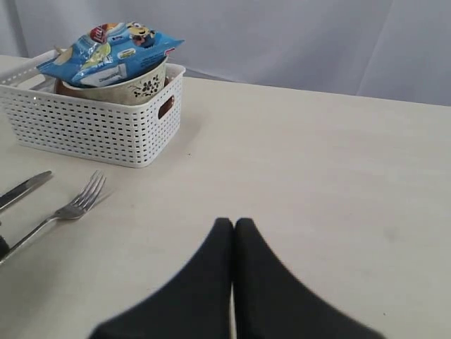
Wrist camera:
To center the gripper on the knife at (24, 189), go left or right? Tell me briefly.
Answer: Left, no doubt.
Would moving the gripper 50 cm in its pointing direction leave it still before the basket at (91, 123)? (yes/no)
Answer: No.
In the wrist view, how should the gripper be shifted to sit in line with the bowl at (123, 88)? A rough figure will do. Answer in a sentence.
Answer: Move 11 cm to the left and 1 cm up.
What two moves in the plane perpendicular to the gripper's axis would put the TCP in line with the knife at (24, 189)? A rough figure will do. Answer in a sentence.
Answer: Aligning the claw with the knife at (24, 189) in the gripper frame takes 23 cm to the left and 10 cm down.
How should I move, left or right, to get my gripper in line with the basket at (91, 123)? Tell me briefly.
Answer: left
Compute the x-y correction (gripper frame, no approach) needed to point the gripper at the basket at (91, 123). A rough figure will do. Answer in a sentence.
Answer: The in-plane displacement from the gripper axis to the basket at (91, 123) amounts to 16 cm to the left and 4 cm down.
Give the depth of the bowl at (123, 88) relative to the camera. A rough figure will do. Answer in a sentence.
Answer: I'd say 39 cm.
